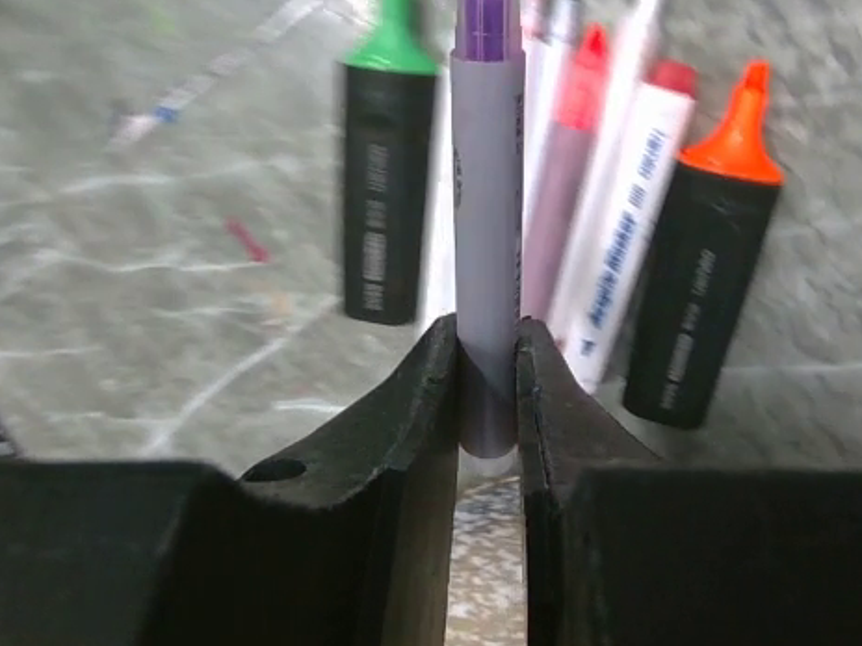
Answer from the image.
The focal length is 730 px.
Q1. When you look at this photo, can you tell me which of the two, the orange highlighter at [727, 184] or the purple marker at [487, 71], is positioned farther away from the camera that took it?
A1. The orange highlighter

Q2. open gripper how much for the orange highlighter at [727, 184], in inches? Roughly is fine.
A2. ~1 inch

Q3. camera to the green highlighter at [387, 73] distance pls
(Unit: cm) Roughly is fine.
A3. ~19 centimetres

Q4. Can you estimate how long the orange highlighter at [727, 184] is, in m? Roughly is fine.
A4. ~0.10 metres

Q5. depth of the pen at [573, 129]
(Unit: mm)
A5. ~186 millimetres

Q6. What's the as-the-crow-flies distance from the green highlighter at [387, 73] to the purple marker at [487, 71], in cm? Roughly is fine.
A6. ~8 centimetres

